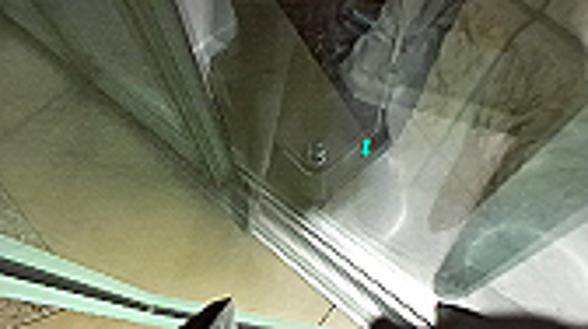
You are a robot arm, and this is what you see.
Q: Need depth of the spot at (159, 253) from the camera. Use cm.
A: 111 cm.
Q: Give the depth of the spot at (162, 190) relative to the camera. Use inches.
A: 48 in.
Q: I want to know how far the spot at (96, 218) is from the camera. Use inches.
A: 45 in.
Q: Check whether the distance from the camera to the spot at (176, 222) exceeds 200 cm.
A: Nope.
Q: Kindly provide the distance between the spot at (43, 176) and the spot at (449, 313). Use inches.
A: 59 in.
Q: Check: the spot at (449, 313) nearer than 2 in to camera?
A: Nope.
